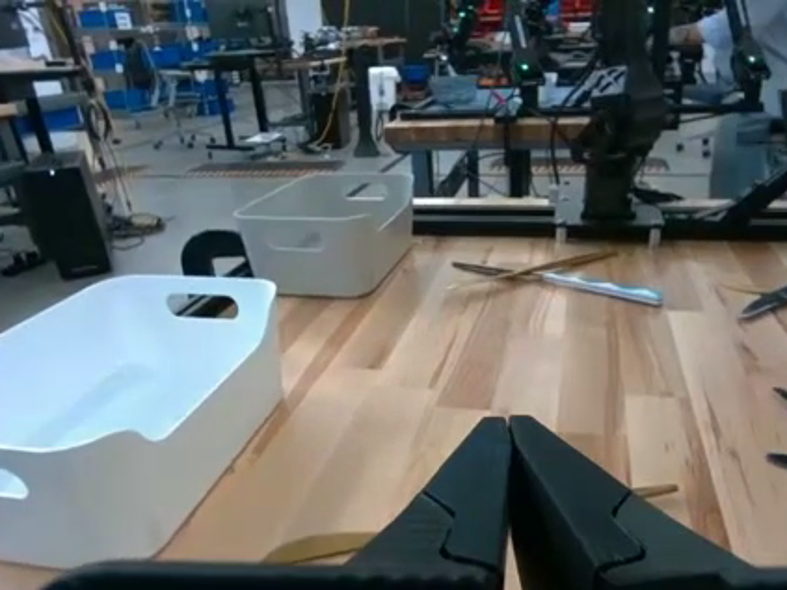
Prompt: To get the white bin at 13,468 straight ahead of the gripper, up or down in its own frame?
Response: down

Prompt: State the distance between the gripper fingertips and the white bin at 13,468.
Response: around 25 cm

